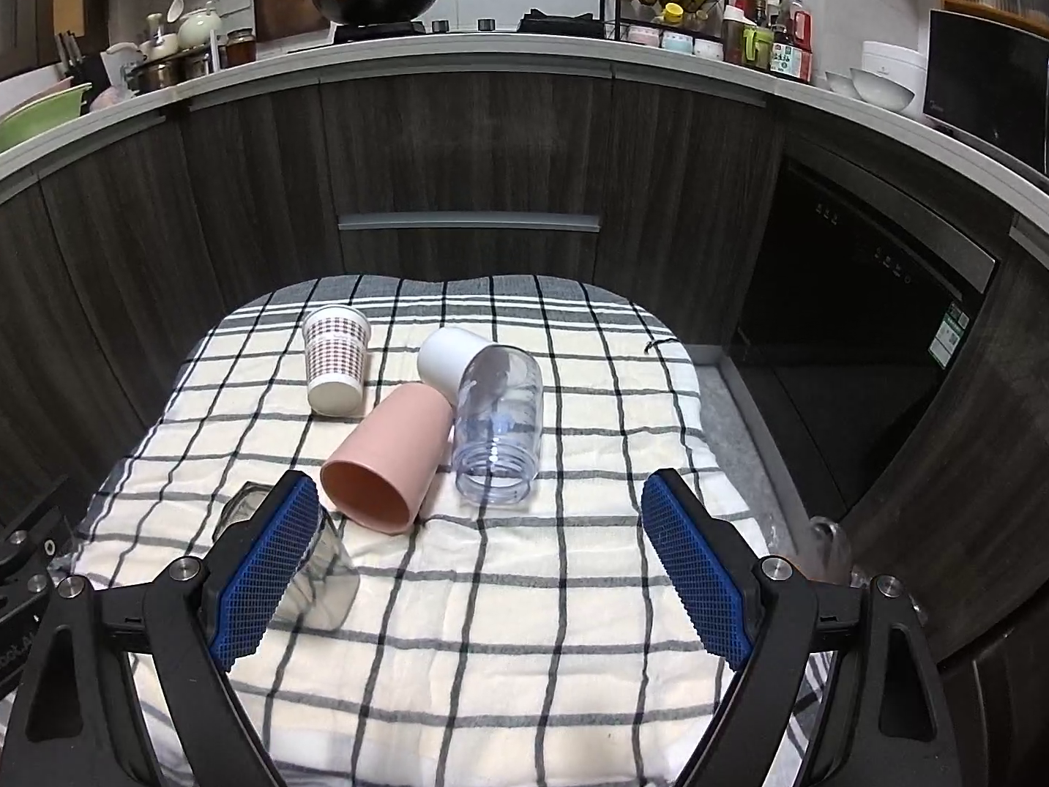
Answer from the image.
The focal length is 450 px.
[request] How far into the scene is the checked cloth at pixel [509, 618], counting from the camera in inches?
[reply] Maybe 10 inches.
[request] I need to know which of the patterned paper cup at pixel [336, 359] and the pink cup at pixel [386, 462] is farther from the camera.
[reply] The patterned paper cup, I'd say.
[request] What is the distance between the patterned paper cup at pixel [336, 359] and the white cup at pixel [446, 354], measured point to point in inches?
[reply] I'd say 4 inches.
